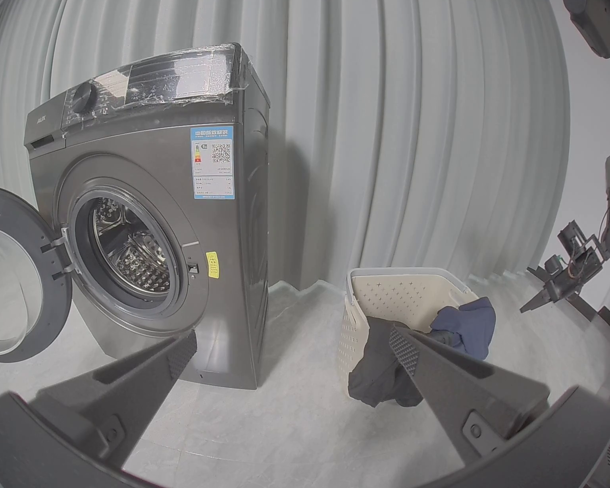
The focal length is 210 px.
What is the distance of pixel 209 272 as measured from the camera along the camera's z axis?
35.2 cm

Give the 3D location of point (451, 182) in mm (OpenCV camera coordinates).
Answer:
(752, -301, 907)

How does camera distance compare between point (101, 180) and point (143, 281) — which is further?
point (143, 281)

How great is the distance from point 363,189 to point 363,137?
21.4 centimetres

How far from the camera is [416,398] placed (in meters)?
0.438

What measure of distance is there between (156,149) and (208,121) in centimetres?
9.8

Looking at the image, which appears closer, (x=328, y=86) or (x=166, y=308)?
(x=166, y=308)

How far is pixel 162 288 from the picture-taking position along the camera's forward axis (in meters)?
0.507

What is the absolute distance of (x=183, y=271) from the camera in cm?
35.9

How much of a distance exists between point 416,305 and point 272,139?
831 mm

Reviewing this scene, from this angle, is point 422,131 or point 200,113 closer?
point 200,113

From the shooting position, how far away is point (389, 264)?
40.72 inches

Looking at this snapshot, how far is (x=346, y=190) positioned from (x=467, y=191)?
64.4 centimetres

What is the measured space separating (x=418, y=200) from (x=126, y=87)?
3.636 ft

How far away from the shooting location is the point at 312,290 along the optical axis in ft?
3.502

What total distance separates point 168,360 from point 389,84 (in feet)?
3.435

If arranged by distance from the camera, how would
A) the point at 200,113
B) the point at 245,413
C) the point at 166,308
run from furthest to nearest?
the point at 245,413 > the point at 166,308 > the point at 200,113

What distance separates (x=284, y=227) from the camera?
95.4 centimetres

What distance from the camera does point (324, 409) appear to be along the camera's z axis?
529mm

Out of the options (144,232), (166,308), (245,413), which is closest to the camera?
(166,308)

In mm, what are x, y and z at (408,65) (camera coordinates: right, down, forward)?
(444, -721, 622)

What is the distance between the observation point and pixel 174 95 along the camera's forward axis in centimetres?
21.2

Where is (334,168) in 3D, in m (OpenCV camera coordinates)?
(0.133, -0.334, 0.876)
